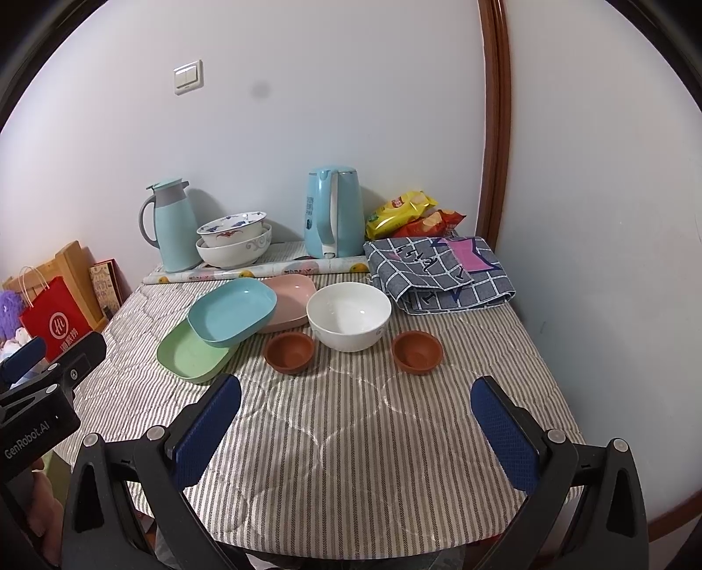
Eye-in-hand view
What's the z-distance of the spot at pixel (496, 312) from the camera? The depth is 18.0 in.
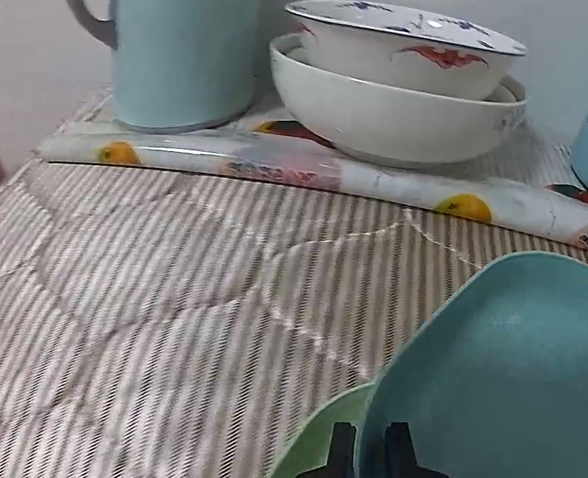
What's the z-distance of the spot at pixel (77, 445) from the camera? The depth is 6.5 in.
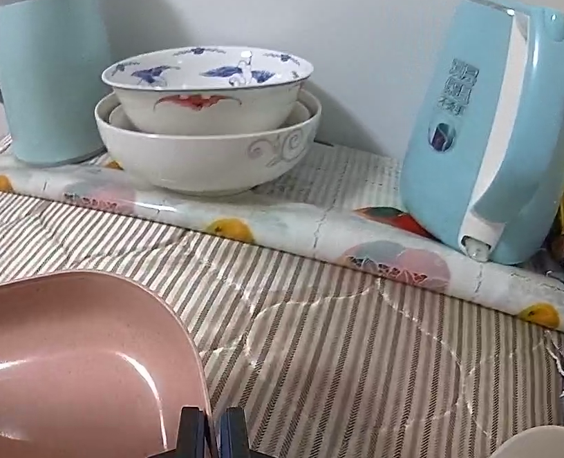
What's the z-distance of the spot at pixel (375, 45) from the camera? The depth is 15.7 in.
